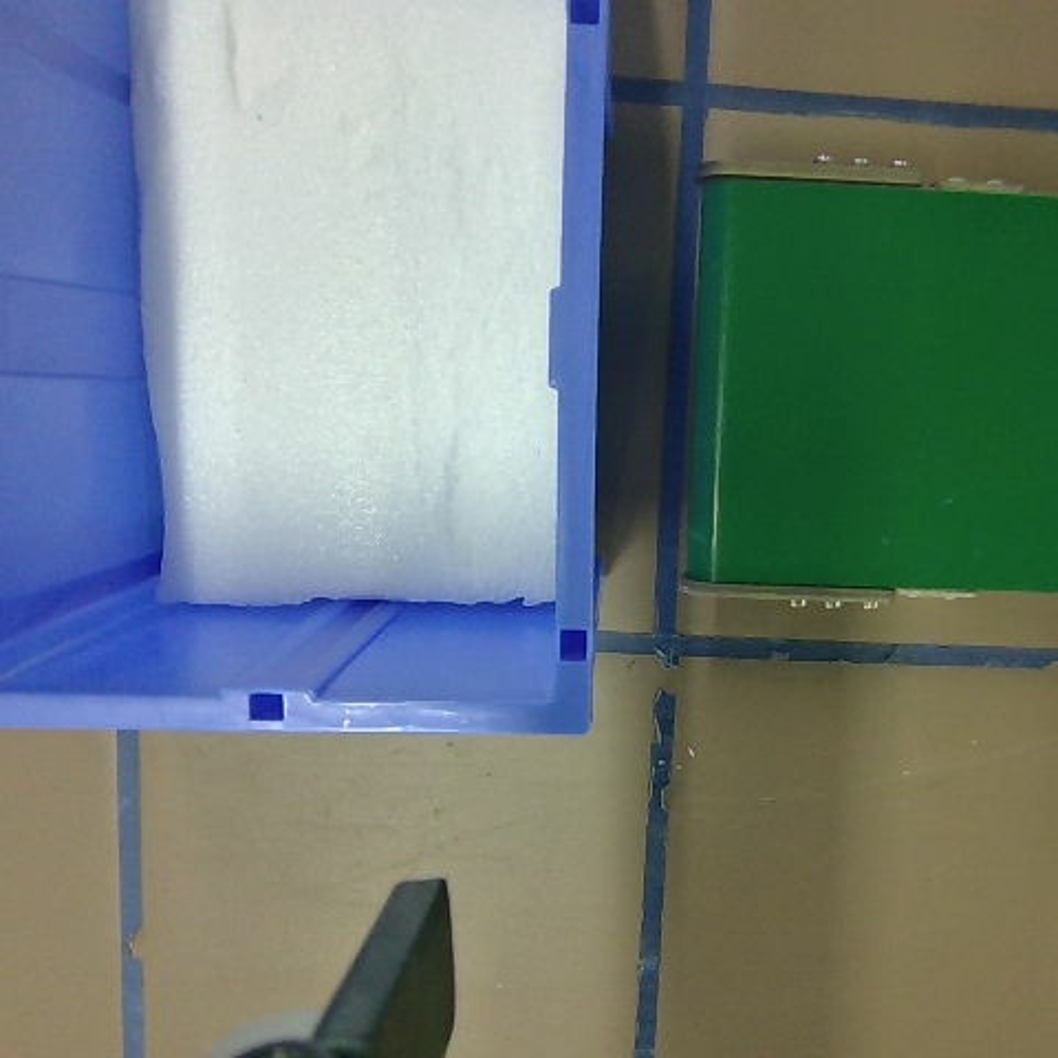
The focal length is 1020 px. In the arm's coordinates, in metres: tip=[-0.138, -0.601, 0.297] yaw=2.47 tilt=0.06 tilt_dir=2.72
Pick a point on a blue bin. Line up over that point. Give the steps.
Blue bin: pixel (76, 644)
Spot straight below the gripper: (669, 595)
Error right in the image: about -0.215 m
Error up in the image: about 0.002 m
Image right, in the arm's axes = (cos(yaw), sin(yaw)) = (cos(2.47), sin(2.47)) = (-0.783, 0.622)
Image up, in the arm's axes = (-sin(yaw), cos(yaw)) = (-0.622, -0.783)
Move = error right * image right + error up * image up = -0.215 * (-0.783, 0.622) + 0.002 * (-0.622, -0.783) = (0.167, -0.135) m
Target = tip + move = (-0.138, -0.601) + (0.167, -0.135) = (0.029, -0.736) m
Distance to move = sqrt(0.167^2 + (-0.135)^2) = 0.215 m
Lined up to begin with (within 0.02 m)? 0.215 >= 0.02, so no
